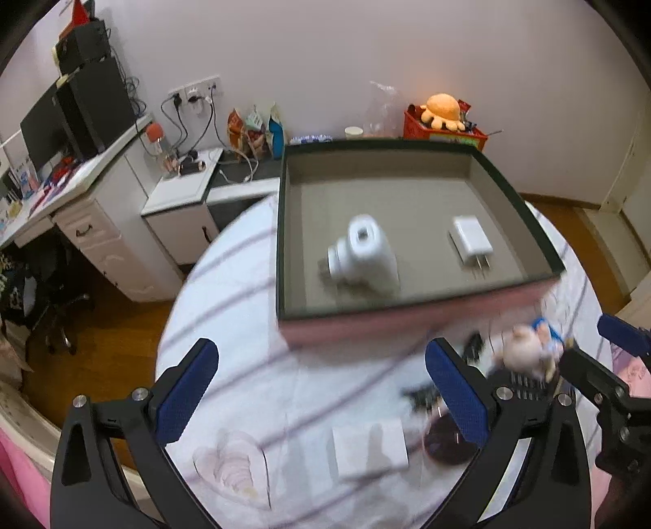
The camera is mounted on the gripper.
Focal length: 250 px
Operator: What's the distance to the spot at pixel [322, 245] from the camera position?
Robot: roughly 26.2 cm
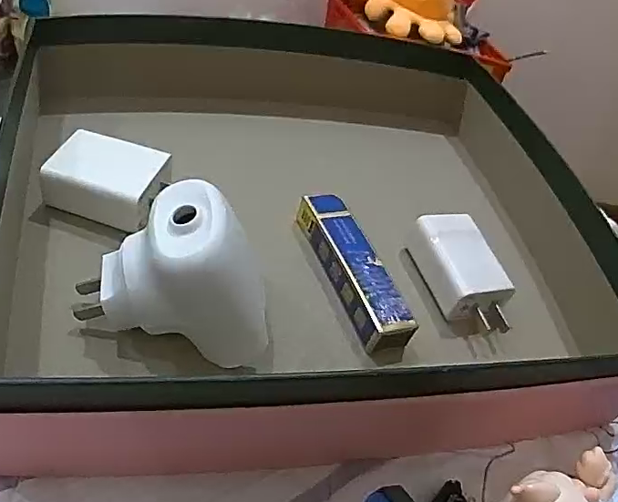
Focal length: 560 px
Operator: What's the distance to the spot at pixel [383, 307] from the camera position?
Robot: roughly 22.9 cm
